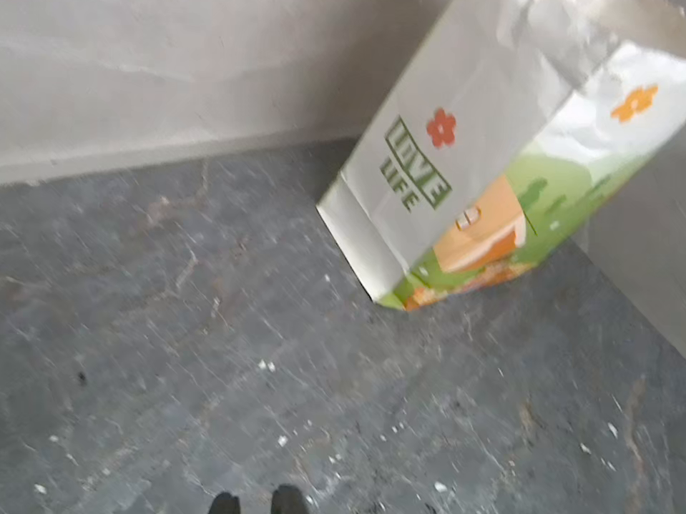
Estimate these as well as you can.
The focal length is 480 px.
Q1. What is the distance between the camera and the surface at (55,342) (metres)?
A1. Maybe 0.298 m.

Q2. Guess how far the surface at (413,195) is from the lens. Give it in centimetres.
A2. Depth: 40.3 cm.

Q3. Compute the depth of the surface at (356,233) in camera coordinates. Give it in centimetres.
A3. Maybe 45.9 cm.

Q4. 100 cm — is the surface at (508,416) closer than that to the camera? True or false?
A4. true

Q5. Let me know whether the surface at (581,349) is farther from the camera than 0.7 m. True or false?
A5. false

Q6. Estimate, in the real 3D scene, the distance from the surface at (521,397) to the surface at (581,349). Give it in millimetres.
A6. approx 118 mm

